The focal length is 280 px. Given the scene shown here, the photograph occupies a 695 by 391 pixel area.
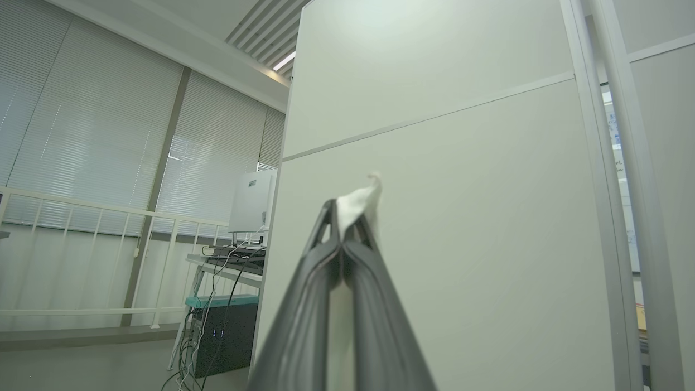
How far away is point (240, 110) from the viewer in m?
2.857

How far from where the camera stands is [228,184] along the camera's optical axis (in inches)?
107.45

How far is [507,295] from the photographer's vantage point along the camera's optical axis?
0.544 metres

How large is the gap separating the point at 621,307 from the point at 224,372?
2045mm

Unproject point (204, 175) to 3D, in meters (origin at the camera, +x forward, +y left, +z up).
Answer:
(2.586, 1.375, 0.189)

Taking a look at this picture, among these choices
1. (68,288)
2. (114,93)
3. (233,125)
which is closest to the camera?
(68,288)

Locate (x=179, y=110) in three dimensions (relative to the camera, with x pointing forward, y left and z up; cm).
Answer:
(246.4, 155.6, 78.5)

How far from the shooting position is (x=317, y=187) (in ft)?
3.034

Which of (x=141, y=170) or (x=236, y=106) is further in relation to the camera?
(x=236, y=106)

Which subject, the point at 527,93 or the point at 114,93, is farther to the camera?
the point at 114,93

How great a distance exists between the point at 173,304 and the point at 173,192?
98.6cm

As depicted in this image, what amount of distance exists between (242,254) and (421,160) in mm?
1010

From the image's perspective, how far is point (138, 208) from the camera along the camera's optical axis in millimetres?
2201

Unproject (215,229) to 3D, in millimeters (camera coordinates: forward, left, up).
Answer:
(2611, 1277, -328)

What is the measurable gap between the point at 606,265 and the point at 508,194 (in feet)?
0.637

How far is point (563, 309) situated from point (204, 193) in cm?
274.7

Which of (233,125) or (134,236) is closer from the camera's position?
(134,236)

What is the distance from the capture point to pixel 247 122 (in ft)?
9.465

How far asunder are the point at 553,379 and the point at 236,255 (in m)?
1.273

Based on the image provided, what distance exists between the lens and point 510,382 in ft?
1.654

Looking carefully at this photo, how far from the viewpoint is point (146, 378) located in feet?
5.239

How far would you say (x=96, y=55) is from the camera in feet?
6.684

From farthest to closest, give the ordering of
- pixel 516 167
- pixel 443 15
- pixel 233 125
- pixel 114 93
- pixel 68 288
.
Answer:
1. pixel 233 125
2. pixel 114 93
3. pixel 68 288
4. pixel 443 15
5. pixel 516 167
